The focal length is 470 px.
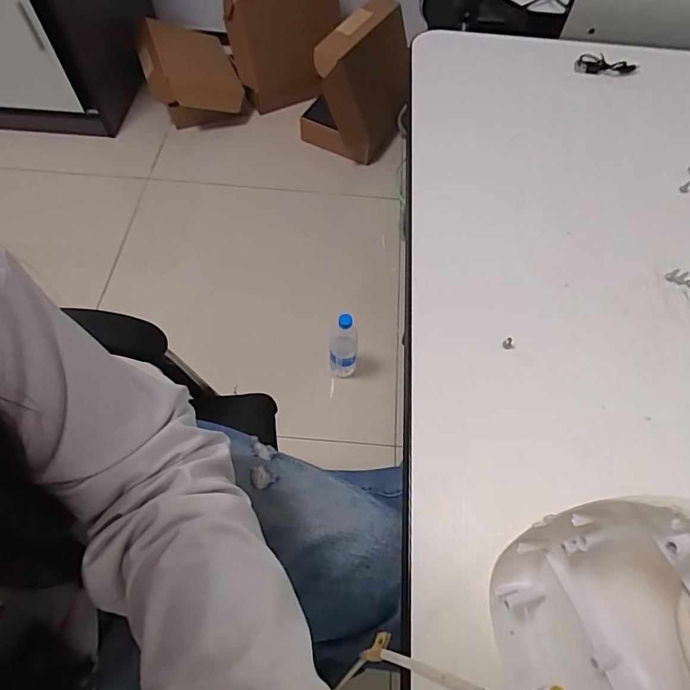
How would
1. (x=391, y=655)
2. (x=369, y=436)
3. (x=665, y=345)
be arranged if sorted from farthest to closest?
(x=369, y=436), (x=665, y=345), (x=391, y=655)

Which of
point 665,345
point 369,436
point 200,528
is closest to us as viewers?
point 200,528

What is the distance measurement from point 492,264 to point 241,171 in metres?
1.21

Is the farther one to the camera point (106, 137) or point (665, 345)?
point (106, 137)

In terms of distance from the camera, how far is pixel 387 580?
0.37 meters

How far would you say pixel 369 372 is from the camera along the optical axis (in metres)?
1.14

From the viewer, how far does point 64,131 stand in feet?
4.75

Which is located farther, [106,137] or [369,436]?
[106,137]

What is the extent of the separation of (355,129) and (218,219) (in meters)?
0.50

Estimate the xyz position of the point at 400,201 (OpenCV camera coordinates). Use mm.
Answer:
(164, -427, 1391)

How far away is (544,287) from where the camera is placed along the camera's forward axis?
1.265 ft

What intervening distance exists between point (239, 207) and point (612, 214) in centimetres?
119.2

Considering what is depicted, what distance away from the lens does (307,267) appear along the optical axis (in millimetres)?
1531

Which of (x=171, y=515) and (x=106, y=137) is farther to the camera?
(x=106, y=137)

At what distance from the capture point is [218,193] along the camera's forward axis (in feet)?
4.64

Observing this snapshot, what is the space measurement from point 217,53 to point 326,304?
922 mm

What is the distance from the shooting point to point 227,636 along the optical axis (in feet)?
0.61

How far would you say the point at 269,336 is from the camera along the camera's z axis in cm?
170.5

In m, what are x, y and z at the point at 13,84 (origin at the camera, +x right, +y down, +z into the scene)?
(-0.944, -0.741, 1.328)

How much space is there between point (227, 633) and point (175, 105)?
61.97 inches

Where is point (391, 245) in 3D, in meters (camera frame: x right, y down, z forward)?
(0.140, -0.303, 1.420)

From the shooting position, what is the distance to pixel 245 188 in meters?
1.40

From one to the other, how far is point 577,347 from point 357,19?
1.31 m
